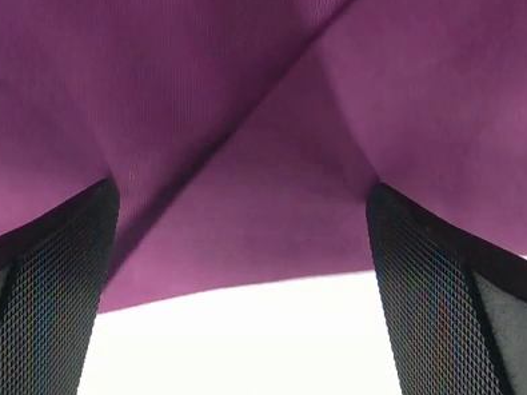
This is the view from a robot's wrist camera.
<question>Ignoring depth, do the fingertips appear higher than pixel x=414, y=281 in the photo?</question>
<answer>Yes.</answer>
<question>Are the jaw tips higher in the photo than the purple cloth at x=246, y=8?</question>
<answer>No.</answer>
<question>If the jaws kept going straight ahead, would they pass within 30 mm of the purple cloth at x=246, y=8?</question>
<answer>No.</answer>
